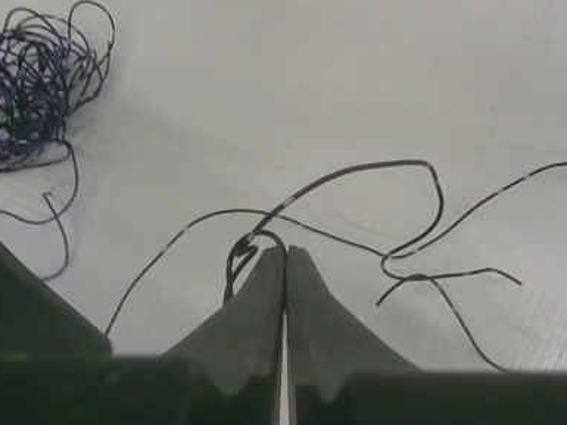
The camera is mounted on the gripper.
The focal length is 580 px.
Pixel [315, 313] — depth? A rough figure will do. Write numbers in words. -> Ten centimetres
what depth is pixel [507, 227] at
A rough figure will do. Write numbers in words. -> Twenty-nine centimetres
Pixel [252, 299] vs pixel [304, 180]: is the first one nearer the camera? -> Yes
Where along the depth axis is pixel [377, 128], counting from the camera? A rough figure will do. Write numbers in words. -> Thirty-two centimetres
dist pixel [304, 180] to pixel [315, 313]? A rough figure will do. Write numbers in words. -> Twenty-three centimetres
